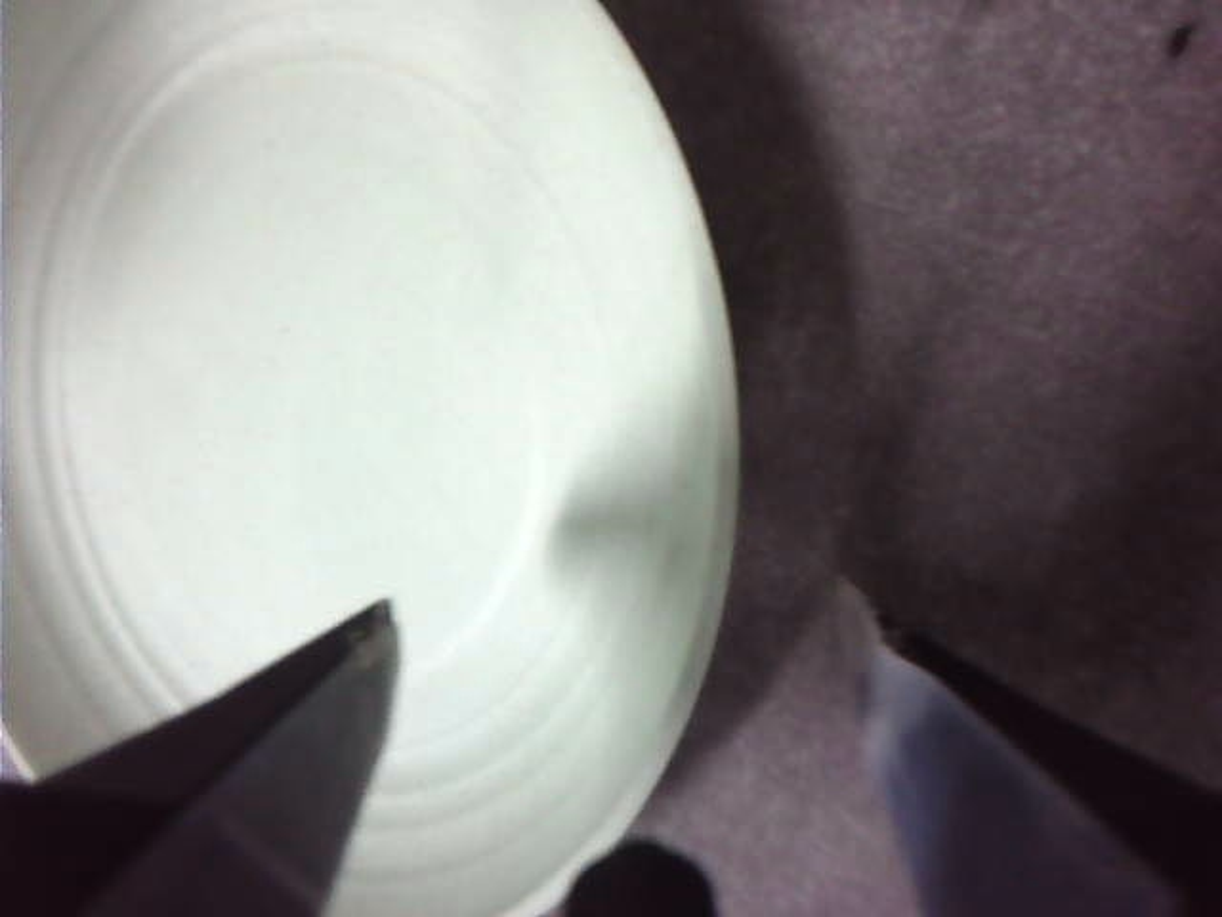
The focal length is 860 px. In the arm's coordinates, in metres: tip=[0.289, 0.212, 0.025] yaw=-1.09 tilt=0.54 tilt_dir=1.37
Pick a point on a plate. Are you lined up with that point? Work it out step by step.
Plate: at (367, 316)
Going straight down, the gripper lands at: (633, 618)
Offset right in the picture ≈ -0.056 m
Offset up in the picture ≈ 0.050 m
Picture right, in the arm's axes = (cos(yaw), sin(yaw)) = (cos(-1.09), sin(-1.09)) = (0.462, -0.887)
Picture up, in the arm's axes = (-sin(yaw), cos(yaw)) = (0.887, 0.462)
Move = offset right · picture right + offset up · picture up = -0.056 · (0.462, -0.887) + 0.050 · (0.887, 0.462) = (0.018, 0.073) m
Target = tip + move = (0.289, 0.212) + (0.018, 0.073) = (0.307, 0.285) m
Distance to move = √(0.018² + 0.073²) = 0.075 m
Lined up (within 0.02 m)? 0.075 ≥ 0.02, so no
